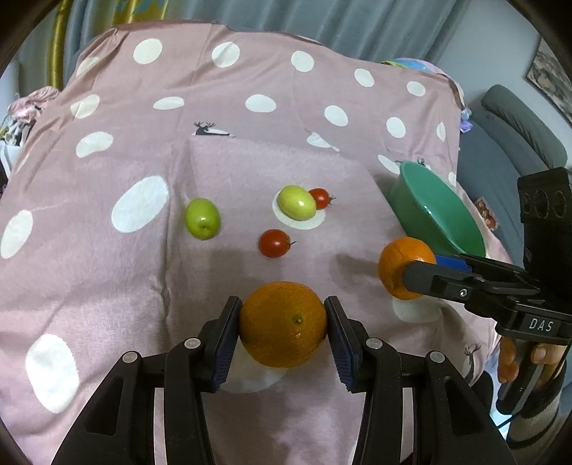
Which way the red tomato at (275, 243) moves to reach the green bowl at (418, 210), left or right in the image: right.
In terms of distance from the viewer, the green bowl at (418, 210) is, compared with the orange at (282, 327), farther.
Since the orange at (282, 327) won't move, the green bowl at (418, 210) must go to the left in the image to meet it.
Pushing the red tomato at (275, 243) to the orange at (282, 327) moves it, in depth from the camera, closer
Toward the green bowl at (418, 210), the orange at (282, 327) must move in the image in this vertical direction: up.
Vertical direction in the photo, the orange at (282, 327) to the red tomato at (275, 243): up.
